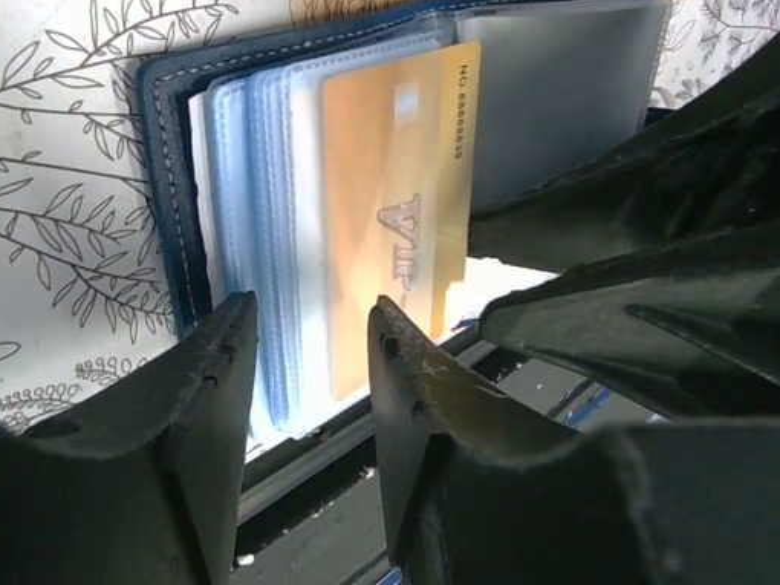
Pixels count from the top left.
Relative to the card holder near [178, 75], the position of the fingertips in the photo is lower.
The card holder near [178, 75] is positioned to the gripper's left.
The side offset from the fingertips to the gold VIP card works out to 2 cm to the right.
